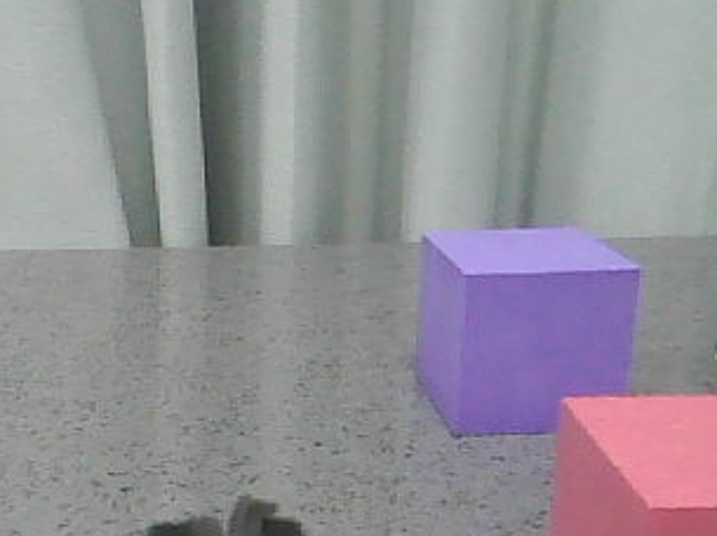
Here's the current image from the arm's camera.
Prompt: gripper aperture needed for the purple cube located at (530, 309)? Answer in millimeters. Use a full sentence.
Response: In reality, the purple cube located at (530, 309) is 79 mm wide.

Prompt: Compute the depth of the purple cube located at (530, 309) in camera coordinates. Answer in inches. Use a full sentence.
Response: The camera is separated from the purple cube located at (530, 309) by 15.4 in.

